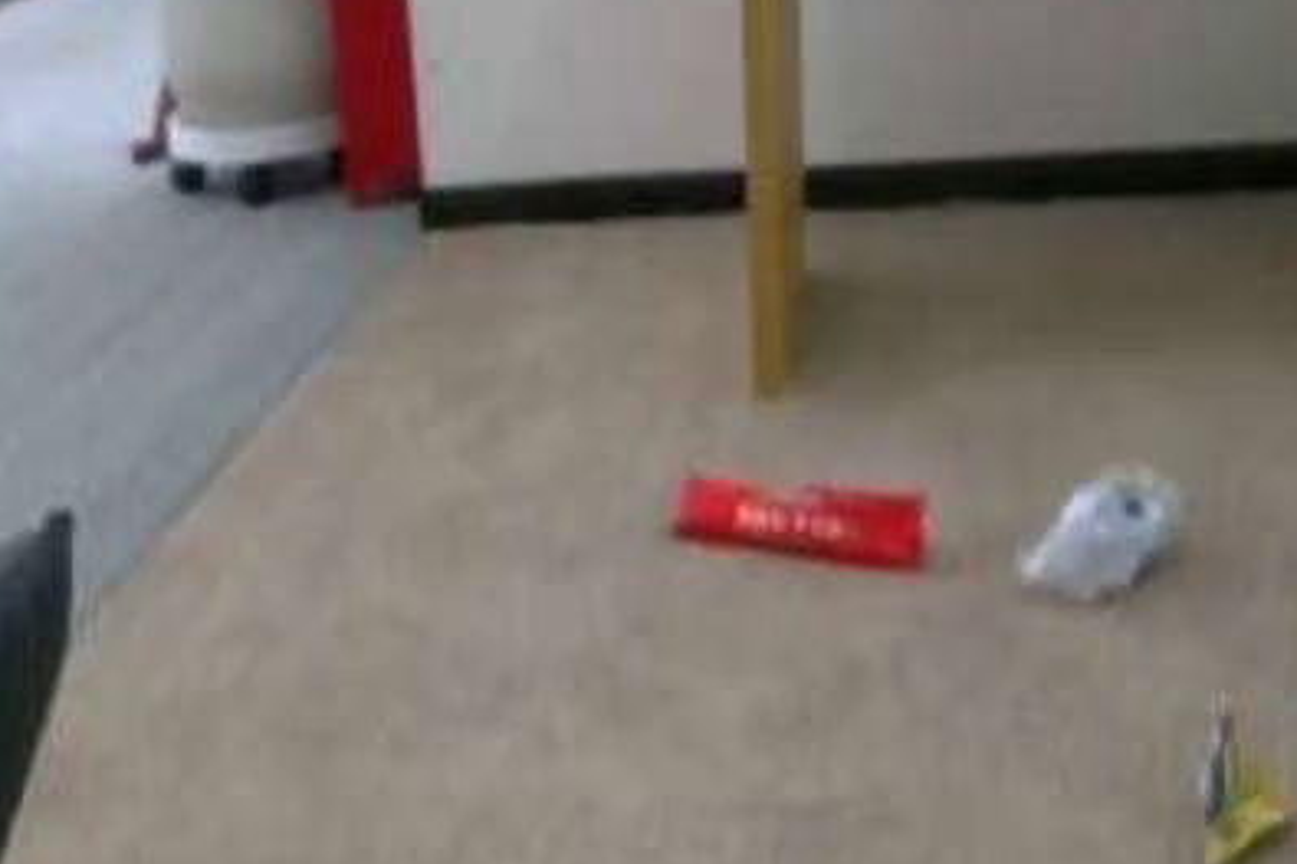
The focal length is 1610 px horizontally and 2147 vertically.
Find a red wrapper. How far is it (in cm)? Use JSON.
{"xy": [822, 523], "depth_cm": 133.8}
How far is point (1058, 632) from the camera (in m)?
1.21
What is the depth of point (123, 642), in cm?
137.0
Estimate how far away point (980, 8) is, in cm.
210.3
